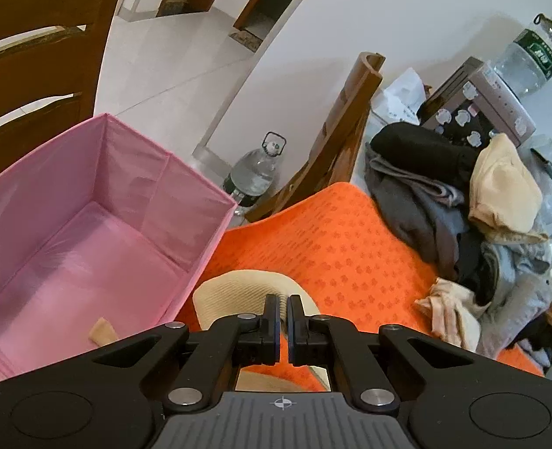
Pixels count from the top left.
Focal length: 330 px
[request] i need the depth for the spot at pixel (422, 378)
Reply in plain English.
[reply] By my estimate, the spot at pixel (422, 378) is 0.064 m from the camera.
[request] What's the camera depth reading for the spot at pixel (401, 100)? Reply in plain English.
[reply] The camera is separated from the spot at pixel (401, 100) by 0.836 m.
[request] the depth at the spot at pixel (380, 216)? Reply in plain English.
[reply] Along the camera's viewing axis, the spot at pixel (380, 216) is 0.505 m out.
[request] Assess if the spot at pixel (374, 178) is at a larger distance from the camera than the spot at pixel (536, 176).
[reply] no
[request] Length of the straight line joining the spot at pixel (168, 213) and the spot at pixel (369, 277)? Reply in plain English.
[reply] distance from the spot at pixel (168, 213) to the spot at pixel (369, 277) is roughly 0.356 m
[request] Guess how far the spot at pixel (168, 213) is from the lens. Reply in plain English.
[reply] In this image, the depth of the spot at pixel (168, 213) is roughly 0.556 m.
